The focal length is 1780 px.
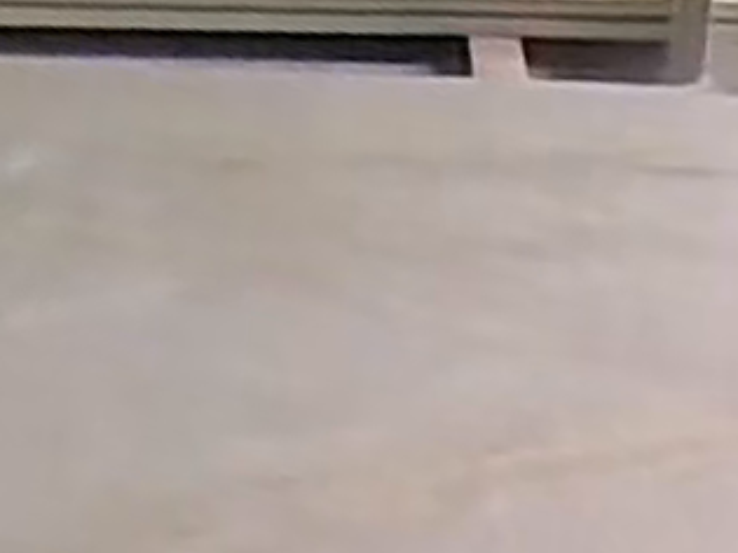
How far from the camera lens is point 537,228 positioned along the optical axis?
2.028 ft

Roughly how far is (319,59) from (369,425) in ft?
1.287

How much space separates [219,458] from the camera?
1.588ft

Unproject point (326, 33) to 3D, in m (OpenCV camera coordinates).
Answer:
(-0.019, -0.115, 0.860)

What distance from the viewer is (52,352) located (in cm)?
53.2

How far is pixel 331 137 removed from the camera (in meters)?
0.690

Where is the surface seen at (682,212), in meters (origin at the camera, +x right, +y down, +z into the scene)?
(0.112, -0.023, 0.632)

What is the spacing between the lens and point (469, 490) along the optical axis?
1.545ft

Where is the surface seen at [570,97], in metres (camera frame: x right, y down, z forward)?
(0.083, -0.074, 0.735)

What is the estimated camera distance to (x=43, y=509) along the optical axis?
460 mm

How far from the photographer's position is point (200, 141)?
26.75 inches

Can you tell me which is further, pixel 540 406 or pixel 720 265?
pixel 720 265

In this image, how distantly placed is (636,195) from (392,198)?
8.8cm

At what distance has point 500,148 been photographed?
0.680m

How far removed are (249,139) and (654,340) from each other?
20.4 cm

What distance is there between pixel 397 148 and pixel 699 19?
0.227 metres

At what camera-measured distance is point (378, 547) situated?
17.62 inches

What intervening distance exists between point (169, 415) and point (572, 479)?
0.114 m

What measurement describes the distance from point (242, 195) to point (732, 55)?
310mm
